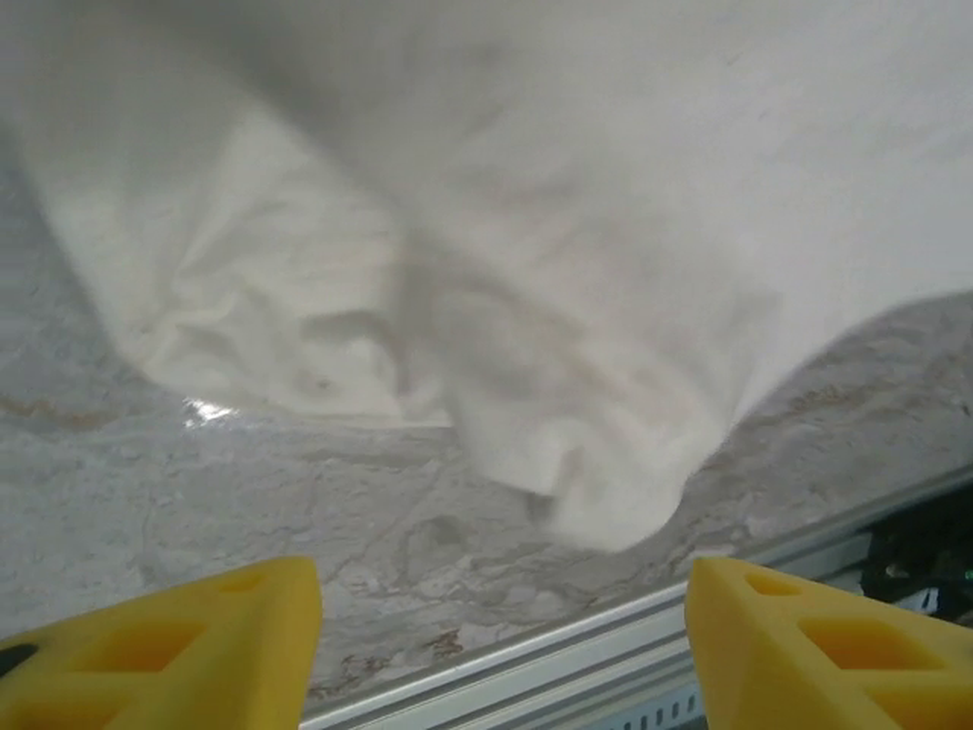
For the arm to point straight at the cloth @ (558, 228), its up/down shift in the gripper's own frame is 0.027 m up.
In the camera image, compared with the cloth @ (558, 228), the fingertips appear lower.
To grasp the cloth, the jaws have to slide right.
